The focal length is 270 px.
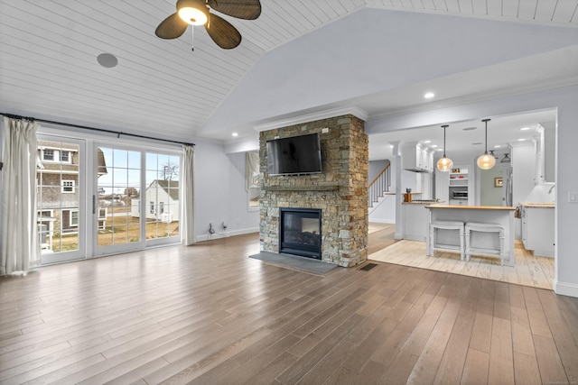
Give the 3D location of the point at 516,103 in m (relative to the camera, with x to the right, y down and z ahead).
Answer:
(2.98, -1.17, 3.59)

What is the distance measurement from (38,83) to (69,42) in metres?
0.95

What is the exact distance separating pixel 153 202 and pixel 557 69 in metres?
6.97

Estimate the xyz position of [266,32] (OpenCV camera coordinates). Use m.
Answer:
(-0.35, -2.52, 4.29)

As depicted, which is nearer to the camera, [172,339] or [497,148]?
[172,339]

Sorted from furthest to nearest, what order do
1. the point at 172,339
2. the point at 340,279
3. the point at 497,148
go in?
1. the point at 497,148
2. the point at 340,279
3. the point at 172,339

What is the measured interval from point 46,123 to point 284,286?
15.7 feet

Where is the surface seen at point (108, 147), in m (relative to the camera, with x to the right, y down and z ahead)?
(-3.60, -0.90, 5.46)

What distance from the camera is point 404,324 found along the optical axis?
2580 mm

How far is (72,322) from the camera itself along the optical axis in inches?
104

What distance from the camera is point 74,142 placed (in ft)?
16.4

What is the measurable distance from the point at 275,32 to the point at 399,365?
455 centimetres

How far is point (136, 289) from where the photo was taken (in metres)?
3.53

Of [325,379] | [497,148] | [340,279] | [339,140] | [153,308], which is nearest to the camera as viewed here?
[325,379]

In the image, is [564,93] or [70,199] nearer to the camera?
[564,93]

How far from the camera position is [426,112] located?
425 cm

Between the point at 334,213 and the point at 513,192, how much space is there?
5.72 meters

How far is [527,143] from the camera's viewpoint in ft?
22.9

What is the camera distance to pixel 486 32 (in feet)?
9.71

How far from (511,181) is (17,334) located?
9908 millimetres

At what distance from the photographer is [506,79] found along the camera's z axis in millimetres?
3250

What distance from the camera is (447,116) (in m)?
4.06

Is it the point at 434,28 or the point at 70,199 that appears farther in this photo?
the point at 70,199
